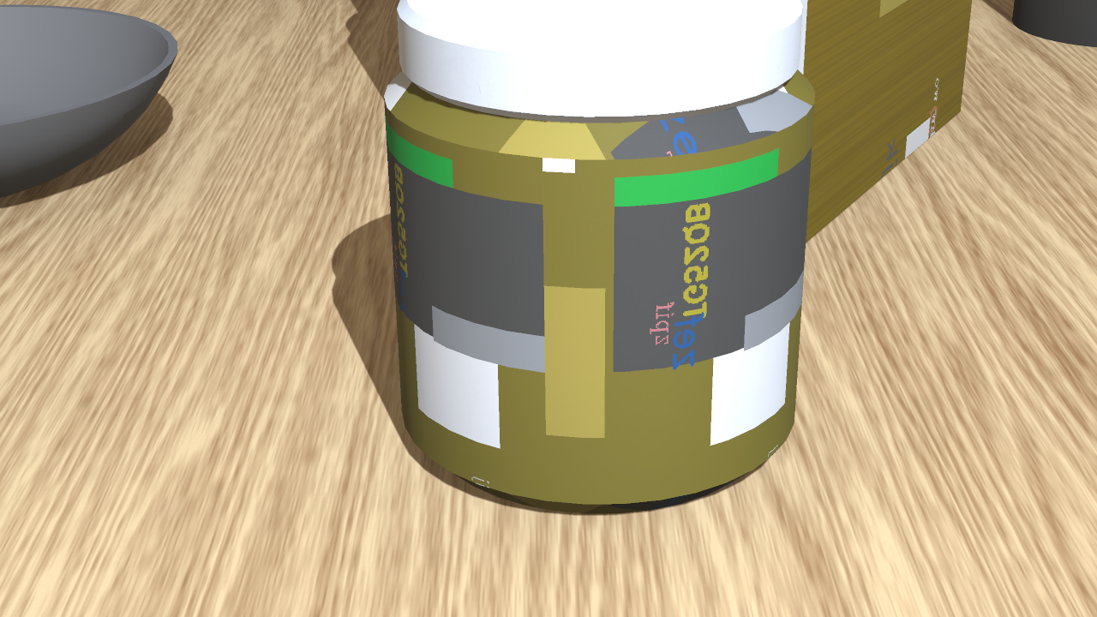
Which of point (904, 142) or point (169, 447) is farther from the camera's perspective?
point (904, 142)

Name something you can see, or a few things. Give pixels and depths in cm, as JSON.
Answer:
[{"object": "jar", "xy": [599, 242], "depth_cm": 29.1}]

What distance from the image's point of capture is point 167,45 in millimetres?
520

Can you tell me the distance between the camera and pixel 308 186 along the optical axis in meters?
0.50

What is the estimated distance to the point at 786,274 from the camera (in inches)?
12.42

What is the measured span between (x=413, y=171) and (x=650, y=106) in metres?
0.05

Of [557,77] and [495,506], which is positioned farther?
[495,506]

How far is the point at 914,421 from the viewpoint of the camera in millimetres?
357

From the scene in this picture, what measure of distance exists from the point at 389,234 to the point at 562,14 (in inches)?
6.84

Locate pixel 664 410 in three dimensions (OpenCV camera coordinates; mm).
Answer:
(23, 20, 307)

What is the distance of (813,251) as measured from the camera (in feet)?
1.47

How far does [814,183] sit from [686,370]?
0.517 ft

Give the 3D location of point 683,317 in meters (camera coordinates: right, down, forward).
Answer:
(0.026, 0.002, 0.300)

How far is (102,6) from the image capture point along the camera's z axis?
2.364 feet

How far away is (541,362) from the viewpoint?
30.3 centimetres

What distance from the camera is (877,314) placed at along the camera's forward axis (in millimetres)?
408

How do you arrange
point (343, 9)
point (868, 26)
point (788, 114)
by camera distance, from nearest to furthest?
point (788, 114) → point (868, 26) → point (343, 9)

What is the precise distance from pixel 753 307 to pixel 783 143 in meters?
0.03
